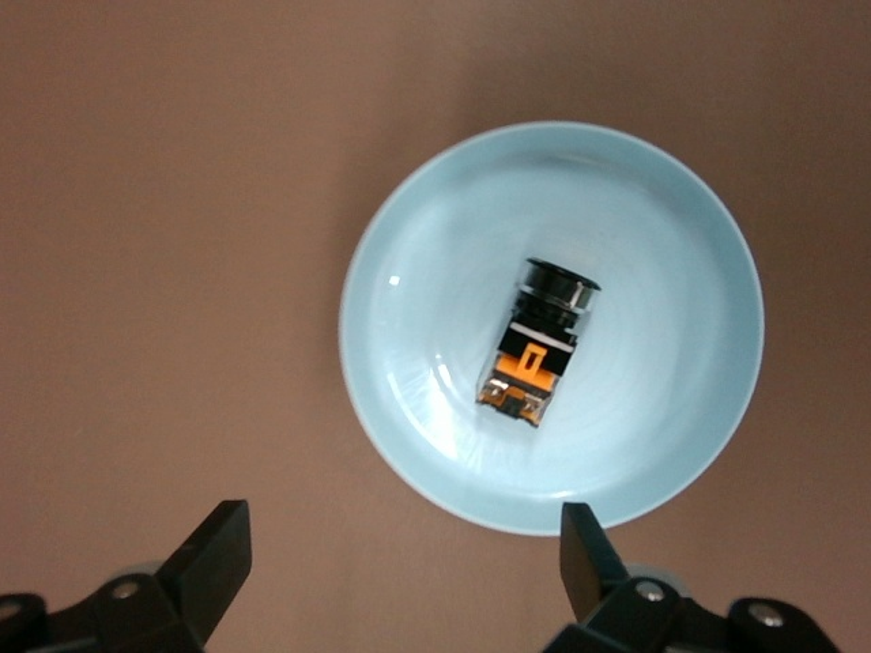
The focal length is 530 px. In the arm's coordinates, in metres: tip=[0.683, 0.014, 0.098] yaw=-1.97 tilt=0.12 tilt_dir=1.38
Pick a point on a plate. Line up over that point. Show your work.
Plate: at (651, 397)
Going straight down, the gripper lands at: (440, 439)
Error right in the image ≈ 0.099 m
Error up in the image ≈ 0.019 m
Image right, in the arm's axes = (cos(yaw), sin(yaw)) = (cos(-1.97), sin(-1.97)) = (-0.389, -0.921)
Image up, in the arm's axes = (-sin(yaw), cos(yaw)) = (0.921, -0.389)
Move = error right × image right + error up × image up = 0.099 × (-0.389, -0.921) + 0.019 × (0.921, -0.389) = (-0.021, -0.099) m
Target = tip + move = (0.683, 0.014) + (-0.021, -0.099) = (0.662, -0.085) m
Length of the move = √((-0.021)² + (-0.099)²) = 0.101 m
Lined up to begin with (within 0.02 m)? 0.101 ≥ 0.02, so no
